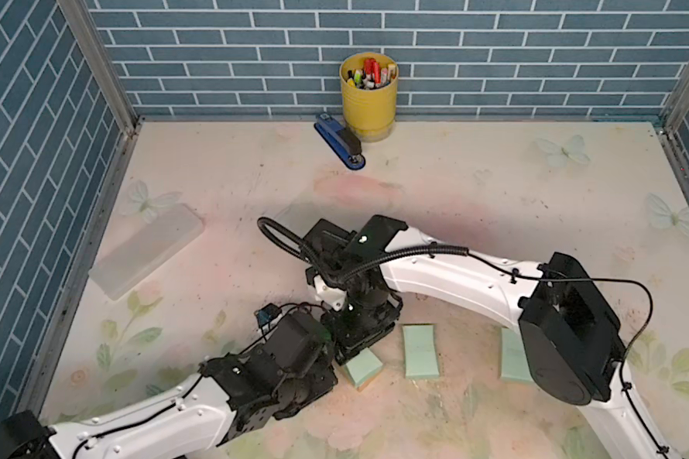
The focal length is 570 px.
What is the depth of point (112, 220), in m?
1.07
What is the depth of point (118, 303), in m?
0.96
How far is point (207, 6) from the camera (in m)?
1.06
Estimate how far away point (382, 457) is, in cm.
81.1
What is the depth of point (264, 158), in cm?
116.8
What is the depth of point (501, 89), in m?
1.22
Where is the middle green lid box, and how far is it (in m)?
(420, 344), 0.892 m
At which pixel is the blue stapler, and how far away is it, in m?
(338, 138), 1.150 m
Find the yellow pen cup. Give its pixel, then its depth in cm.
(371, 114), 114.5 cm
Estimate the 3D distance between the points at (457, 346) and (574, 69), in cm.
62.5
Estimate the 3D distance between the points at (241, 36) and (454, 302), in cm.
72.5
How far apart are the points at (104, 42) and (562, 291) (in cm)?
96.6
